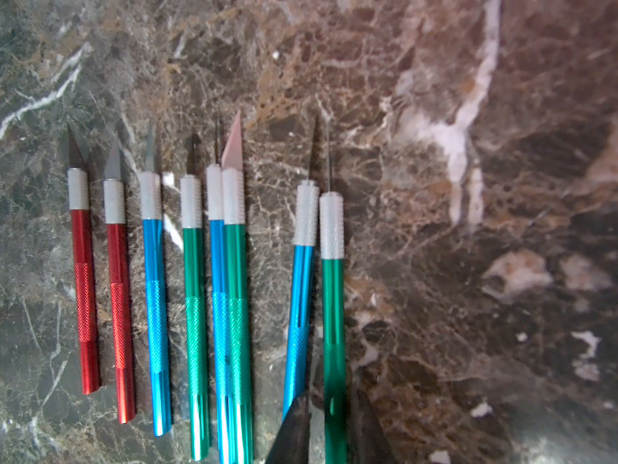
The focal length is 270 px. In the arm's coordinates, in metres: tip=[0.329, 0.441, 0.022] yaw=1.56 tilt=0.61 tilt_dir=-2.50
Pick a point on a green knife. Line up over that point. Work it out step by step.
Green knife: at (333, 314)
Going straight down, the gripper lands at: (328, 404)
Offset right in the picture ≈ 0.002 m
Offset up in the picture ≈ 0.030 m
Picture right, in the arm's axes = (cos(yaw), sin(yaw)) = (cos(1.56), sin(1.56)) = (0.011, 1.000)
Picture up, in the arm's axes = (-sin(yaw), cos(yaw)) = (-1.000, 0.011)
Move = offset right * picture right + offset up * picture up = 0.002 * (0.011, 1.000) + 0.030 * (-1.000, 0.011) = (-0.030, 0.002) m
Target = tip + move = (0.329, 0.441) + (-0.030, 0.002) = (0.299, 0.443) m
Length of the move = sqrt((-0.030)^2 + 0.002^2) = 0.030 m
Already lined up (within 0.02 m)? 0.030 >= 0.02, so no
